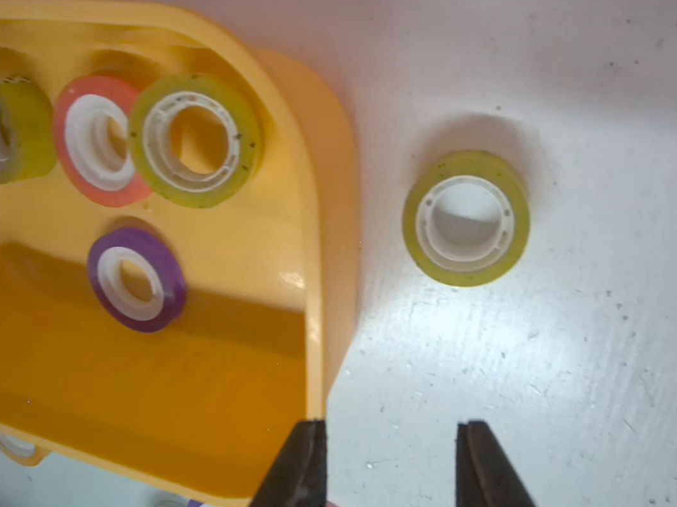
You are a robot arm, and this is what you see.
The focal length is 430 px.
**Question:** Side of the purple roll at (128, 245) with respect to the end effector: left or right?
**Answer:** left

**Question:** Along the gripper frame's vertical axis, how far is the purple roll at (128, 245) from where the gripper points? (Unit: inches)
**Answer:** down 1.0

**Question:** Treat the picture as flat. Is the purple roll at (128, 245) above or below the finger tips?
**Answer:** above

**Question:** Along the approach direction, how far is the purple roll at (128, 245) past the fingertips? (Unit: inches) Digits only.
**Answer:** 4.7

